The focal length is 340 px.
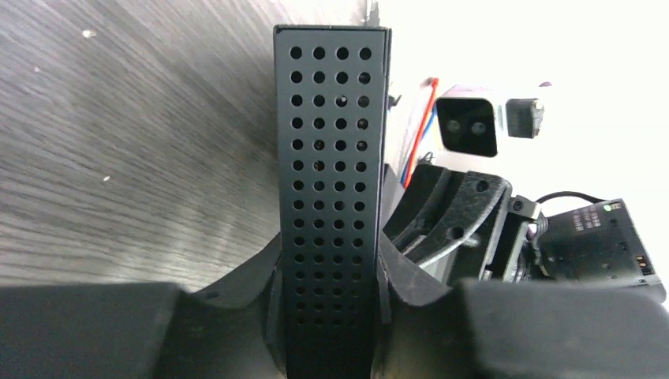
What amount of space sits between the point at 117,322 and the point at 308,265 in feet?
0.208

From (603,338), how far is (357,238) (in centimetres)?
6.4

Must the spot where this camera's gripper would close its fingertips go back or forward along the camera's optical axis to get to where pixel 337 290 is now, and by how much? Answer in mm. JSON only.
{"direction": "back", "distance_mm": 52}

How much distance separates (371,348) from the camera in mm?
100

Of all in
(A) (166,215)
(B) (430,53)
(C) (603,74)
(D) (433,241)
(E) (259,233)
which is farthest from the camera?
(C) (603,74)

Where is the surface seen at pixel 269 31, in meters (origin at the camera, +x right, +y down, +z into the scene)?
(-0.034, -0.083, 0.176)

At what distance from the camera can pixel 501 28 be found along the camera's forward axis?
0.638 m

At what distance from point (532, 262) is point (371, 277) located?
0.636 feet

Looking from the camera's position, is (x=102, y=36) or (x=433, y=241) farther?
(x=433, y=241)

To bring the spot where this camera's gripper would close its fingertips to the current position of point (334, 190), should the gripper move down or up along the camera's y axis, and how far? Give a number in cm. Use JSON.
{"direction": "up", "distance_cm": 1.8}

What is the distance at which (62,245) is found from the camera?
0.353ft

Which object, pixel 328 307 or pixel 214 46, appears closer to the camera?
pixel 328 307

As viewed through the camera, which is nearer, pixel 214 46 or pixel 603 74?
pixel 214 46

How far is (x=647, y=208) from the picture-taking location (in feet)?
2.401

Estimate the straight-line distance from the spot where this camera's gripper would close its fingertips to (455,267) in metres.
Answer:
0.087

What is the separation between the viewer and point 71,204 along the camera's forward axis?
108 millimetres

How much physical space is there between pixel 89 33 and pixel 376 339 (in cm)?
12.4

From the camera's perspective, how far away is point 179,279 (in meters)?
0.152

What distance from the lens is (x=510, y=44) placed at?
668mm

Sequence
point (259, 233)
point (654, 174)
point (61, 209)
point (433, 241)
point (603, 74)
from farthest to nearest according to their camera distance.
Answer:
point (654, 174) → point (603, 74) → point (259, 233) → point (433, 241) → point (61, 209)

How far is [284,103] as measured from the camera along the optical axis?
0.263ft

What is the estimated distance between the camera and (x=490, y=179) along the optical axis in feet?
0.623

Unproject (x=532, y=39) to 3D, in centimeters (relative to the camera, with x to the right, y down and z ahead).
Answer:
(37.6, -28.6, 63.9)

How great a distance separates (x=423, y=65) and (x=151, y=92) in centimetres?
40.4

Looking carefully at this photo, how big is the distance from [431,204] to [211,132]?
0.129 metres

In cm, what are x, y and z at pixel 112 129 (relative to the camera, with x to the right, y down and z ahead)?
(-7.6, -2.0, 11.5)

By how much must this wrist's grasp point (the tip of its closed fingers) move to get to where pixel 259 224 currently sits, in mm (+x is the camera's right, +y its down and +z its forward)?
(-40, 2, 49)
